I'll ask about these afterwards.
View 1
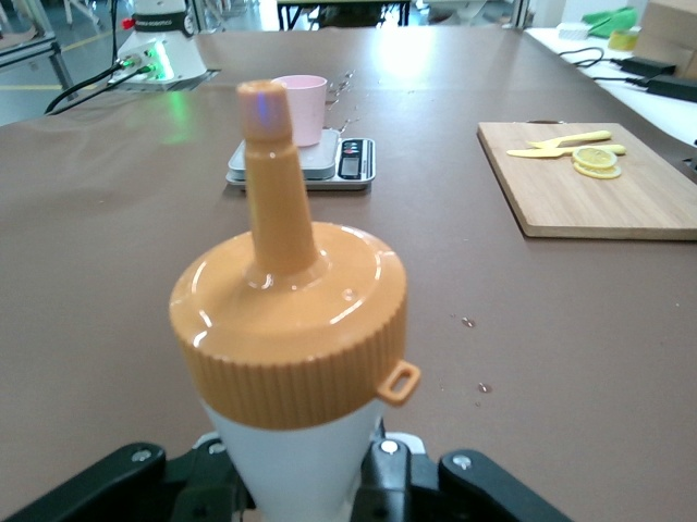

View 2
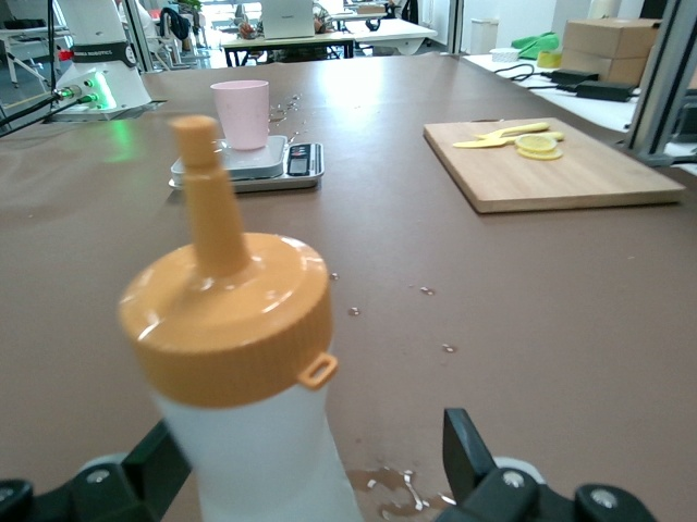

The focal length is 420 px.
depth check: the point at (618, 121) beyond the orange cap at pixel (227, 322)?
Yep.
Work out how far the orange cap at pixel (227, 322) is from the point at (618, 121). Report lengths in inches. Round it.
36 inches.
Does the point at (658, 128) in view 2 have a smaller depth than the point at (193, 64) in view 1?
Yep.
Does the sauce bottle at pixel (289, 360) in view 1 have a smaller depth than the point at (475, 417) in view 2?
Yep.
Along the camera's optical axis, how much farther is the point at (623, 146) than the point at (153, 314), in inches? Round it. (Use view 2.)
21 inches.
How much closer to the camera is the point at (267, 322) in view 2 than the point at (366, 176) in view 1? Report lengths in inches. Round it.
19 inches.
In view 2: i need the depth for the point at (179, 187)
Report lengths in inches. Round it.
21 inches.
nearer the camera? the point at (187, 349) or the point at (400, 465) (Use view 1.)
The point at (187, 349).
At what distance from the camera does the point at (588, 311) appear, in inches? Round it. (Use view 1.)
15 inches.
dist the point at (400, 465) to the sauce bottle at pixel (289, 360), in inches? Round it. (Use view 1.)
2 inches.
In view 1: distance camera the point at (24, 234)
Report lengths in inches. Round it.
20 inches.
